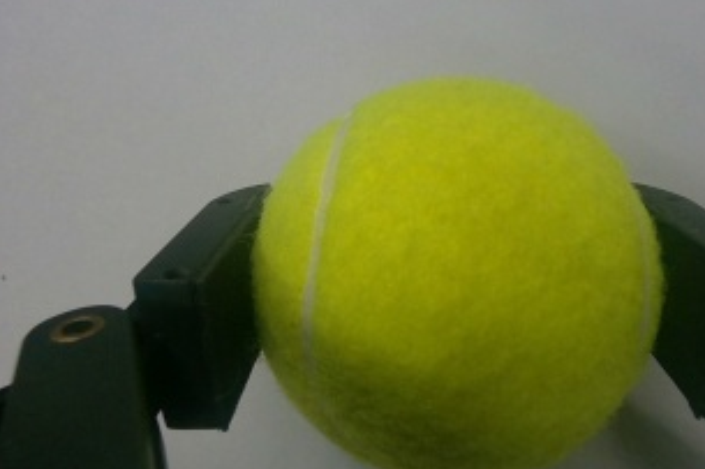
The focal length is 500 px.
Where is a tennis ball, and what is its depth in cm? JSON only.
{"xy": [458, 271], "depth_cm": 6.5}
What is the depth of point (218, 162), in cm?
15.8
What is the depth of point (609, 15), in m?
0.146
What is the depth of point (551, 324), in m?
0.067
